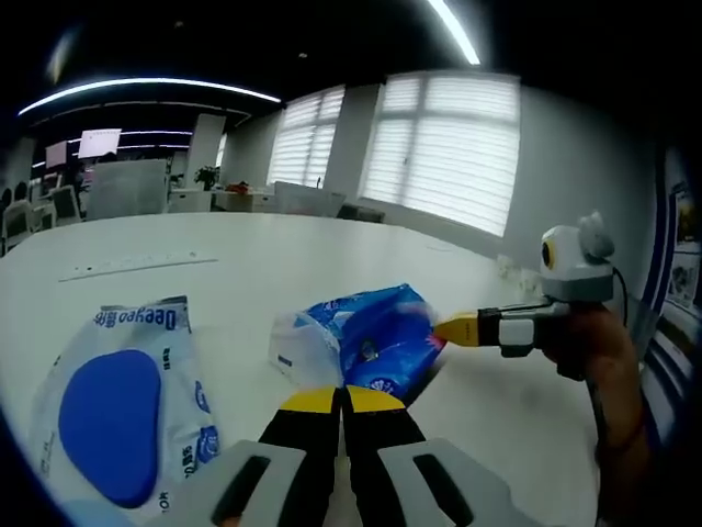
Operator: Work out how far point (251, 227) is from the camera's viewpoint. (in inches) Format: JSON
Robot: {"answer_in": 24.4}
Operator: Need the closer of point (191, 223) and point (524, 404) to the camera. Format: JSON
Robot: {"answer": "point (524, 404)"}
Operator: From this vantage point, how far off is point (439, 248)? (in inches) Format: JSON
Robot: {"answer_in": 38.3}
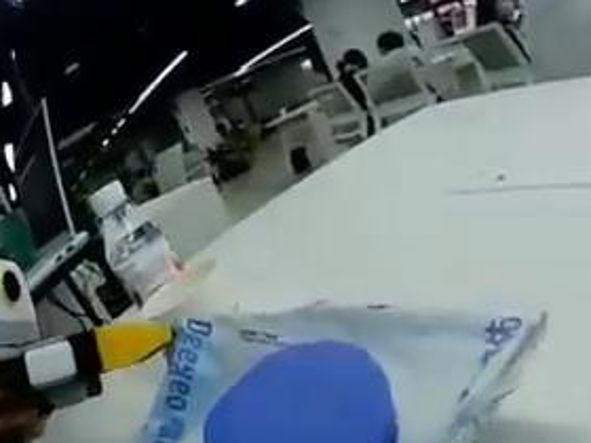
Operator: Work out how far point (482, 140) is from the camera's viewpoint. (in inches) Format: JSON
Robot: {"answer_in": 26.7}
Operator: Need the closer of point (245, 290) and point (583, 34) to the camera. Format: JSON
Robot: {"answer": "point (245, 290)"}
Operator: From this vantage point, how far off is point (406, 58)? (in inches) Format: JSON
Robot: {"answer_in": 106.2}
